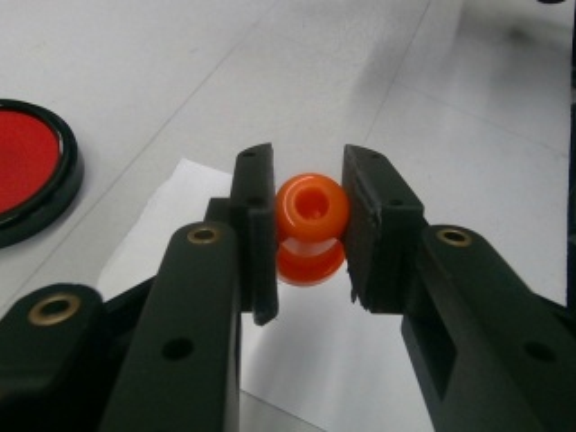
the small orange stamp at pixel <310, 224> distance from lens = 3.8in
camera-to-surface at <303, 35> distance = 9.6in
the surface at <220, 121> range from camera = 7.7in
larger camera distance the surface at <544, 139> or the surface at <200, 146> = The surface at <544, 139>
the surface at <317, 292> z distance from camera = 6.2in
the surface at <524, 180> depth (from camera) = 8.2in
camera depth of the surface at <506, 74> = 10.0in
